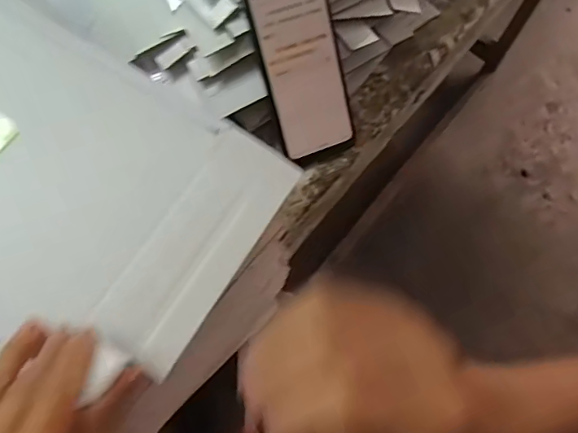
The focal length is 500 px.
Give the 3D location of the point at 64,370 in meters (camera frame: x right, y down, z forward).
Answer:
(-0.115, 0.079, 0.250)

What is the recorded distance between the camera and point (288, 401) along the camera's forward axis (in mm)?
197

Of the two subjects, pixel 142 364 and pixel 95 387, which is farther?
pixel 142 364

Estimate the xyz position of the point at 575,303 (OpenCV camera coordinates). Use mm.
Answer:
(658, 200, 1174)

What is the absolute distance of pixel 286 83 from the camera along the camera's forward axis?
44.8 cm

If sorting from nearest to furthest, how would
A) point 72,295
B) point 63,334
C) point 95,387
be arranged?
point 95,387 → point 63,334 → point 72,295

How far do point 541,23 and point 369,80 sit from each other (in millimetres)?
1113

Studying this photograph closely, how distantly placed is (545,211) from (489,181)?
148mm

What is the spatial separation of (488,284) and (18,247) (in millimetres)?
1129

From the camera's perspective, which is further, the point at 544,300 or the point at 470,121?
the point at 470,121

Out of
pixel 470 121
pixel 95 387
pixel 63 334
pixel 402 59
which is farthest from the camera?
pixel 470 121

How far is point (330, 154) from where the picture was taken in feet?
1.602

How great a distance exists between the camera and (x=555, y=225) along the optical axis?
1.238 metres

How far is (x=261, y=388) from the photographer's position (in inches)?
8.14

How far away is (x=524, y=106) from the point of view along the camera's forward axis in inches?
56.19

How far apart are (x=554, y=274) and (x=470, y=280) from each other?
0.617ft

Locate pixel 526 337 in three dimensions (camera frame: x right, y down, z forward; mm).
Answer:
(559, 286, 1198)

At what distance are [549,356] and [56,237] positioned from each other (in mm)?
1159

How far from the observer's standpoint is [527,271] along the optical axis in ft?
4.031

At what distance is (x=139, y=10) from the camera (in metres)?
0.478

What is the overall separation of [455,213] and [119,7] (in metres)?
1.015

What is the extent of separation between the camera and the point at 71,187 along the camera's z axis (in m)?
0.375

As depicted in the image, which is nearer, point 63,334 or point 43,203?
point 63,334
